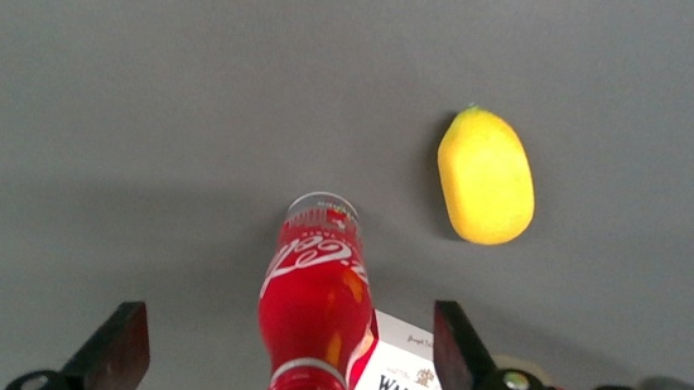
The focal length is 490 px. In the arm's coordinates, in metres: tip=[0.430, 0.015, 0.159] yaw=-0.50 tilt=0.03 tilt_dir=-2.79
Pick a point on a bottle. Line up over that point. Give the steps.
Bottle: at (318, 327)
Where the gripper would land: (307, 186)
Offset right in the image ~ 0.010 m
Offset up in the image ~ -0.021 m
Image right, in the arm's axes = (cos(yaw), sin(yaw)) = (cos(-0.50), sin(-0.50)) = (0.878, -0.479)
Image up, in the arm's axes = (-sin(yaw), cos(yaw)) = (0.479, 0.878)
Move = offset right * image right + offset up * image up = 0.010 * (0.878, -0.479) + (-0.021) * (0.479, 0.878) = (-0.001, -0.023) m
Goal = tip + move = (0.430, 0.015) + (-0.001, -0.023) = (0.429, -0.008) m
Length of the move = sqrt((-0.001)**2 + (-0.023)**2) = 0.023 m
Lined up before moving (within 0.02 m)? 0.023 >= 0.02, so no
